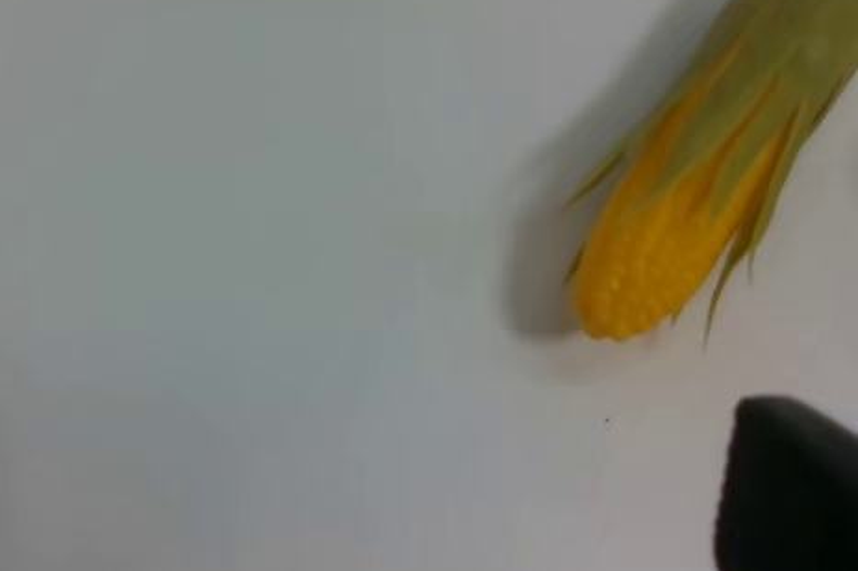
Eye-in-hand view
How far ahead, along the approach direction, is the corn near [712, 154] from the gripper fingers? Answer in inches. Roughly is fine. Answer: 9
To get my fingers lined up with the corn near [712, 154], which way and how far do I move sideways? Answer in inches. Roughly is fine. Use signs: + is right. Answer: +5
